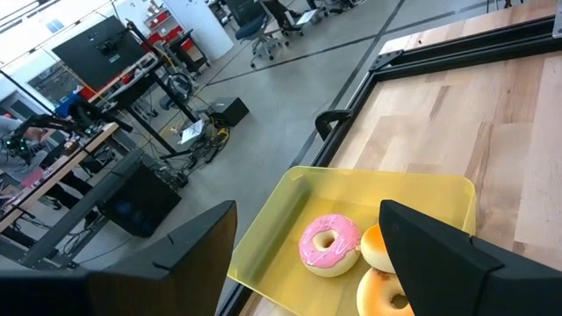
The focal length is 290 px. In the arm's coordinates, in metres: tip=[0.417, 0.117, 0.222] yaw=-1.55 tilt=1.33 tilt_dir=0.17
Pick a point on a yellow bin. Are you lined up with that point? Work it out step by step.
Yellow bin: pixel (317, 192)
Going straight down, the gripper lands: below the picture
Error right in the picture ≈ -0.082 m
Error up in the picture ≈ 0.259 m
Picture right, in the arm's axes = (cos(yaw), sin(yaw)) = (cos(-1.55), sin(-1.55)) = (0.021, -1.000)
Picture up, in the arm's axes = (-sin(yaw), cos(yaw)) = (1.000, 0.021)
Move = error right × picture right + error up × picture up = -0.082 × (0.021, -1.000) + 0.259 × (1.000, 0.021) = (0.257, 0.087) m
Target = tip + move = (0.417, 0.117) + (0.257, 0.087) = (0.674, 0.204) m
Length of the move = √(0.257² + 0.087²) = 0.271 m
Lined up (within 0.02 m)? 0.271 ≥ 0.02, so no
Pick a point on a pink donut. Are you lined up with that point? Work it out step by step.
Pink donut: pixel (330, 240)
Going straight down, the gripper lands: below the picture
Error right in the picture ≈ -0.072 m
Error up in the picture ≈ 0.162 m
Picture right, in the arm's axes = (cos(yaw), sin(yaw)) = (cos(-1.55), sin(-1.55)) = (0.021, -1.000)
Picture up, in the arm's axes = (-sin(yaw), cos(yaw)) = (1.000, 0.021)
Move = error right × picture right + error up × picture up = -0.072 × (0.021, -1.000) + 0.162 × (1.000, 0.021) = (0.160, 0.075) m
Target = tip + move = (0.417, 0.117) + (0.160, 0.075) = (0.577, 0.192) m
Length of the move = √(0.160² + 0.075²) = 0.177 m
Lined up (within 0.02 m)? 0.177 ≥ 0.02, so no
